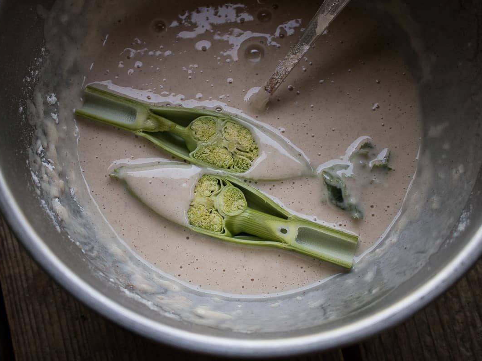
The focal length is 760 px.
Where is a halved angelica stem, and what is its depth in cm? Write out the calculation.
Location: (239, 214)
Edge pixels: (113, 173), (354, 251)
Size in pixels = √((354 - 113)² + (251 - 173)²) = 253 px
Real size ≈ 12.8 cm
Depth = focal length · real size / size in pixels = 760 · 12.8 / 253 = 38.5 cm
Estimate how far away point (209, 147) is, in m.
0.392
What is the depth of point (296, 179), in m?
0.389
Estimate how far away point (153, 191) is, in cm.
38.5
